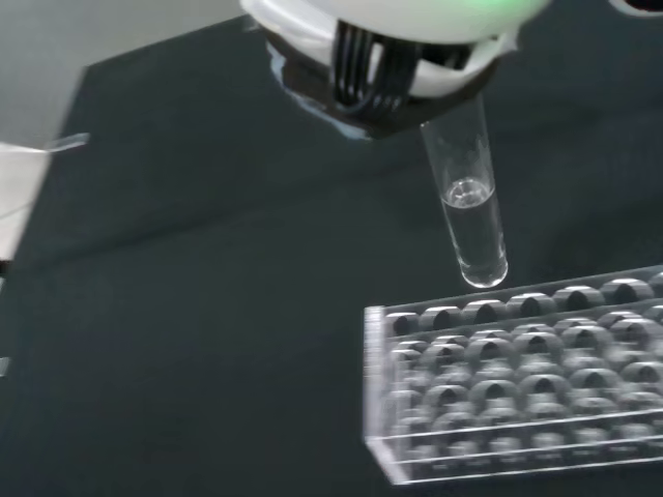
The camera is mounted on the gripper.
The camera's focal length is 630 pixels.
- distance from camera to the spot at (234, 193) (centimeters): 57.7
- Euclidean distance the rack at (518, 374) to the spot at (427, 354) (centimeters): 5.6
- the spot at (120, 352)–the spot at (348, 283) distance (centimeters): 18.9
